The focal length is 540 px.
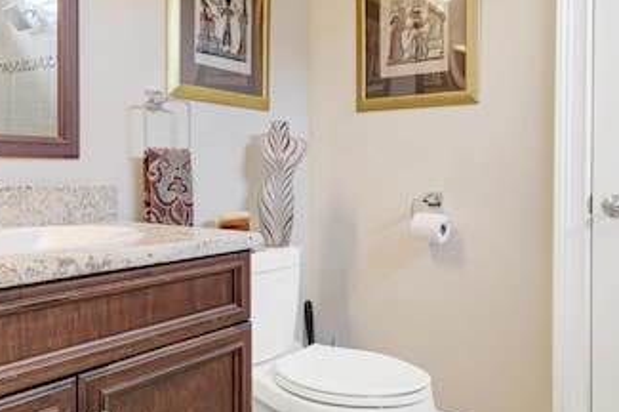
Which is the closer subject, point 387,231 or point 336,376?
point 336,376

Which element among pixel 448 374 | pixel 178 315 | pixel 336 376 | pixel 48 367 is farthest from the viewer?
pixel 448 374

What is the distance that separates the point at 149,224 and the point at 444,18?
1276 millimetres

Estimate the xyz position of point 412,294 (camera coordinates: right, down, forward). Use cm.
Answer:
(39, 33, 207)

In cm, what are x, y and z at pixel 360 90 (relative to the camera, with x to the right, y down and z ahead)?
(21, -47, 217)

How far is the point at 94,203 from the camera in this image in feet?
4.82

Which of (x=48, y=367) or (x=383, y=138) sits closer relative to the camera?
(x=48, y=367)

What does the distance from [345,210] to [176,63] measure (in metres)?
0.92

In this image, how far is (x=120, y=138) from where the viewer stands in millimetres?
1579

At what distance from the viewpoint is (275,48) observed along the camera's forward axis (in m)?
2.14

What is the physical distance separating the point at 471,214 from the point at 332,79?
0.81 m

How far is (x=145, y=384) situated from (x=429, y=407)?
808mm

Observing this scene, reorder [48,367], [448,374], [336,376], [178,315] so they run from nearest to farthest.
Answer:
[48,367]
[178,315]
[336,376]
[448,374]

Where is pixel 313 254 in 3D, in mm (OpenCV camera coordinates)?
(16, 207, 2337)

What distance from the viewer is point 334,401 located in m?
1.41

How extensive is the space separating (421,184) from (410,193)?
0.06 meters

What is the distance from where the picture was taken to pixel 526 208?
1804 mm

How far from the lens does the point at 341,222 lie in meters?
2.25

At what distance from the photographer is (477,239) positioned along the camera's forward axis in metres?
1.91

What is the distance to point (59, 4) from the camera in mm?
1397

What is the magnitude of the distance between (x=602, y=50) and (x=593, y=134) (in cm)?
25

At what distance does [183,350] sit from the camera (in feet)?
3.42

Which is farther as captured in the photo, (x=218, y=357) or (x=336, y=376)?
(x=336, y=376)
